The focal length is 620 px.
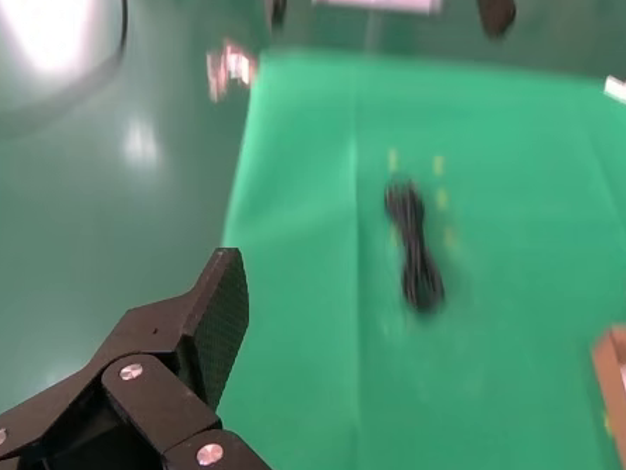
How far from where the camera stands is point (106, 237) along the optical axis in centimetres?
64.9

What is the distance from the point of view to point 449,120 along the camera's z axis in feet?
2.585

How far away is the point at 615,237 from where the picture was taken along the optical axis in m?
0.678

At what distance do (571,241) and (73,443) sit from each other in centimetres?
66.3

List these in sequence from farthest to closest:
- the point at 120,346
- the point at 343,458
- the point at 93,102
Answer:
the point at 93,102 > the point at 343,458 > the point at 120,346

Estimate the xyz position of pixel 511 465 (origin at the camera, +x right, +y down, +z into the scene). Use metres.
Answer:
(0.174, 0.202, 0.520)

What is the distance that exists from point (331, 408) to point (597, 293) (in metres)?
0.314

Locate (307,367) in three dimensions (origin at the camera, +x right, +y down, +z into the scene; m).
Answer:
(-0.003, 0.122, 0.570)

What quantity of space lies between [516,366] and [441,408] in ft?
0.296

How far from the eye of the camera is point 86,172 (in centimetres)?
69.9

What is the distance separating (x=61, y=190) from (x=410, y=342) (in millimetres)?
397

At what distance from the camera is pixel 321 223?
2.208ft

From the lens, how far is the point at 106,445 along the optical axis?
10.1 centimetres

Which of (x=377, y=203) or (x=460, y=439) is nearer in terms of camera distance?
(x=460, y=439)

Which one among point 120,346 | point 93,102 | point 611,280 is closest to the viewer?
point 120,346

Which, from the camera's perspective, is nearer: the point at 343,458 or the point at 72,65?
the point at 343,458

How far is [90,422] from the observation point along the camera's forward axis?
102mm

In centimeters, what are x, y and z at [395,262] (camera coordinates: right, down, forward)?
(8.9, 2.9, 64.6)

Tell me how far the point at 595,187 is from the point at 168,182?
20.03 inches

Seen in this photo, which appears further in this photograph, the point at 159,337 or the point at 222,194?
the point at 222,194

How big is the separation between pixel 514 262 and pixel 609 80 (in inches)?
16.14

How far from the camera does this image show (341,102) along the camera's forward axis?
79.7 cm

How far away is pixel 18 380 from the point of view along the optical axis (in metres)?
0.555
